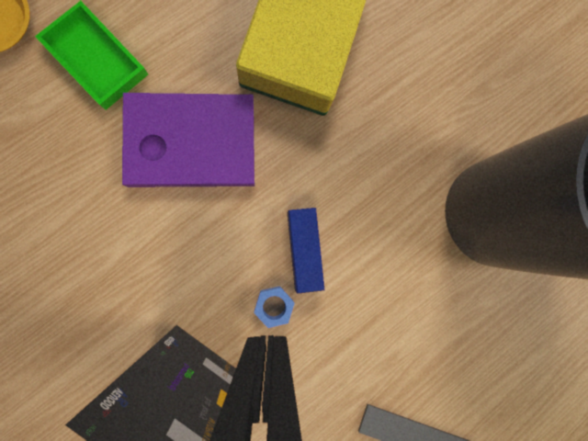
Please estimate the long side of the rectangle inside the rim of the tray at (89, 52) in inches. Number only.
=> 2.4
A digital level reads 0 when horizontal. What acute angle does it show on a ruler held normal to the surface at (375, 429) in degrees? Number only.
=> 90
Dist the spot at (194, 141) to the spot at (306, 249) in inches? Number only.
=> 4.5
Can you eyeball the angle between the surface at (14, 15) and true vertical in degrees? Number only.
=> 90
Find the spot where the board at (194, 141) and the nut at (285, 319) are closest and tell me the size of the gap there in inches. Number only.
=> 3.1
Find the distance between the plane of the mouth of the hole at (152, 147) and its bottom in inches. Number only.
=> 0.2
